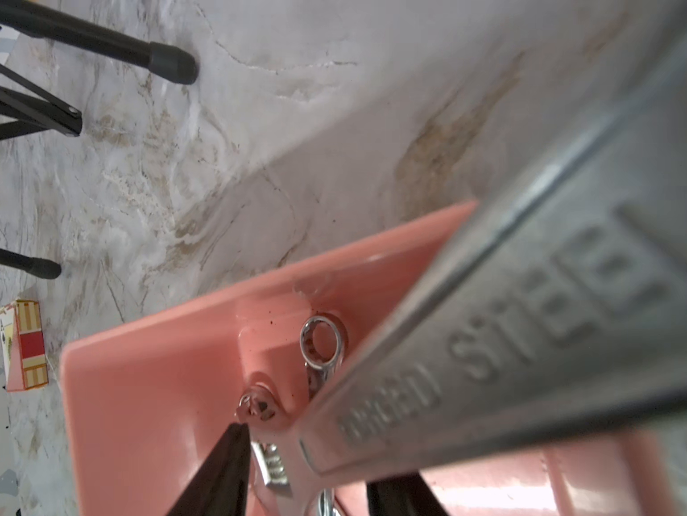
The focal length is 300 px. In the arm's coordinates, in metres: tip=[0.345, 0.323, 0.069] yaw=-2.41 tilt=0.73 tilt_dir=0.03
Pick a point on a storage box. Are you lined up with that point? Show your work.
Storage box: at (21, 330)
Spot straight below the gripper: (372, 383)
Error right in the image ≈ -0.397 m
Error up in the image ≈ -0.022 m, after correcting for the viewing angle (in raw pixels, the point is above the landing spot)
Image right, in the arm's axes = (cos(yaw), sin(yaw)) = (cos(-2.41), sin(-2.41)) = (-0.744, -0.668)
Image up, in the arm's axes = (-sin(yaw), cos(yaw)) = (0.668, -0.744)
Move = error right × image right + error up × image up = -0.397 × (-0.744, -0.668) + (-0.022) × (0.668, -0.744) = (0.281, 0.282) m
Goal = tip + move = (0.345, 0.323) + (0.281, 0.282) = (0.626, 0.605) m
Distance to move = √(0.281² + 0.282²) = 0.398 m
Lined up (within 0.02 m)? 0.398 ≥ 0.02, so no
